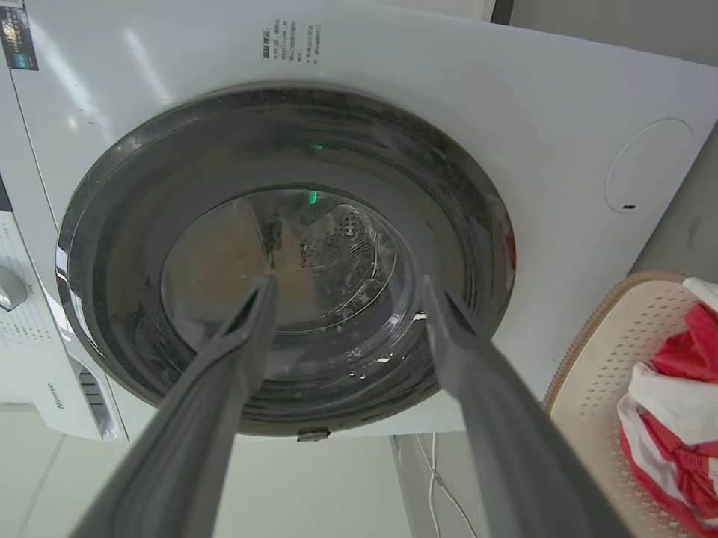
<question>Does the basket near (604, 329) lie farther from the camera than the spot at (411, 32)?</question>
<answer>Yes</answer>
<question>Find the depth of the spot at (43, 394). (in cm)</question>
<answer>47.8</answer>
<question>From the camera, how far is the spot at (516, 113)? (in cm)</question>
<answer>37.4</answer>
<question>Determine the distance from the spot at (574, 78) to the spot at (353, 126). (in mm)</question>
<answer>234</answer>
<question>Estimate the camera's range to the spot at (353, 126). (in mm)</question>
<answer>305</answer>
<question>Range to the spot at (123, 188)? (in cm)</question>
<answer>29.8</answer>
